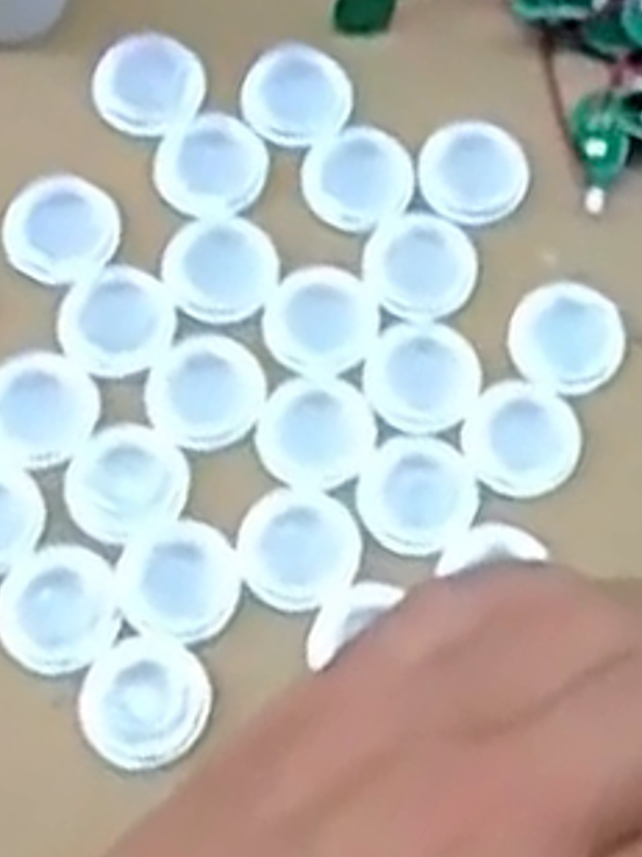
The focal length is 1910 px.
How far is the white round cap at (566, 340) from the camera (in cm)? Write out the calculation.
Endpoints: (506, 340), (627, 340)
Physical span: about 2.4 cm
Apparent span = 627 - 506 = 121 px
Distance from the camera = focal length * physical span / apparent span = 1910 * 2.4 / 121 = 37.9 cm
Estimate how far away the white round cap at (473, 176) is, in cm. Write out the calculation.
Endpoints: (416, 176), (530, 176)
Physical span: about 2.4 cm
Apparent span = 530 - 416 = 114 px
Distance from the camera = focal length * physical span / apparent span = 1910 * 2.4 / 114 = 40.2 cm
